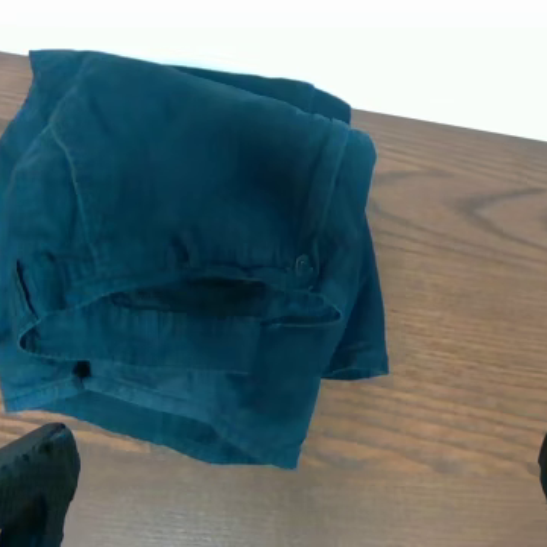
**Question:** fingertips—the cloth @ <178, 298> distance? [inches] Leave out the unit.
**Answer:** 10.9

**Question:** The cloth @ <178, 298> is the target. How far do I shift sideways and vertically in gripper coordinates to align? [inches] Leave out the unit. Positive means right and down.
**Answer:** [-3.8, 3.9]

